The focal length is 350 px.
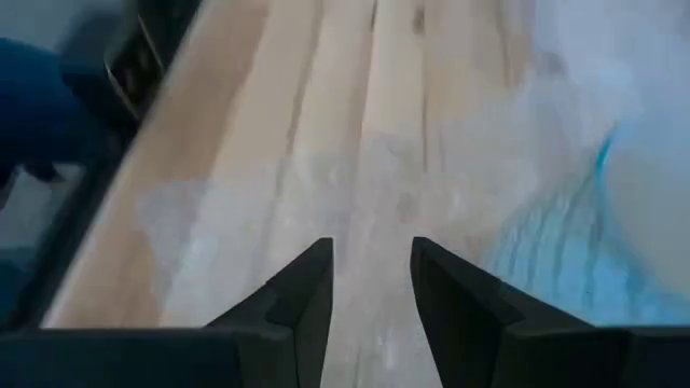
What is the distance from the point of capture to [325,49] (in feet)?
0.875

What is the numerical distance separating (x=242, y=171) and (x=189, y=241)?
0.050 meters

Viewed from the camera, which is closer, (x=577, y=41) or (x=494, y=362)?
(x=494, y=362)

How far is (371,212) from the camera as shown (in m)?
0.210

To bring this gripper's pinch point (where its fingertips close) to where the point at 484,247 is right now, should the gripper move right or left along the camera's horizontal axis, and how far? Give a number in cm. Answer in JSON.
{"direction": "right", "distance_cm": 7.4}

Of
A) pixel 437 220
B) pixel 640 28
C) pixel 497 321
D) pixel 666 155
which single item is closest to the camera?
pixel 497 321

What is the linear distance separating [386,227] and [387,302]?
0.043 m

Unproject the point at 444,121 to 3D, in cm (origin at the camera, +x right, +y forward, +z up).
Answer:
(7.2, 25.3, 5.3)

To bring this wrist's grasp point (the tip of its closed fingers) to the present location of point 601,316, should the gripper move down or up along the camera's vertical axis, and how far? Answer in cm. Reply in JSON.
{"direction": "down", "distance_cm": 5.3}

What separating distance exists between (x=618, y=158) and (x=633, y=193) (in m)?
0.029

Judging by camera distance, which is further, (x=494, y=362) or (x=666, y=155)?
(x=666, y=155)

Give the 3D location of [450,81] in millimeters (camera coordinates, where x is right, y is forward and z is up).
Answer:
(82, 272, 89)

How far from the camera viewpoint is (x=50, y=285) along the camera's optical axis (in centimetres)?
16.5

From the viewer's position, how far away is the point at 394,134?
23.9cm

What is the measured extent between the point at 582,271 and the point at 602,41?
24.6 cm

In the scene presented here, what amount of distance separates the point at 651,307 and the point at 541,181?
0.323 feet

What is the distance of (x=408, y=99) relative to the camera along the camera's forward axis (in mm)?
256

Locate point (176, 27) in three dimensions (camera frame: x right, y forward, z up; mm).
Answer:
(-124, 255, 123)

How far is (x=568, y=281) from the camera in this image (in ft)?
0.692

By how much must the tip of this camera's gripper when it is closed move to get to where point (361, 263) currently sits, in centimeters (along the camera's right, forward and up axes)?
(-0.1, 8.6, -2.0)

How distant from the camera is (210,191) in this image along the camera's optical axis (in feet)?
0.654

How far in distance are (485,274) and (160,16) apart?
10.72 inches

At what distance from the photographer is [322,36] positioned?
0.274m

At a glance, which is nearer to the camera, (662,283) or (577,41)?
(662,283)

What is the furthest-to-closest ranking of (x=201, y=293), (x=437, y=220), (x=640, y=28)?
(x=640, y=28) → (x=437, y=220) → (x=201, y=293)

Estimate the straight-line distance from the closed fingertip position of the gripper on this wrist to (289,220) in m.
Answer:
0.099

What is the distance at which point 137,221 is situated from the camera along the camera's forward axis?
184mm
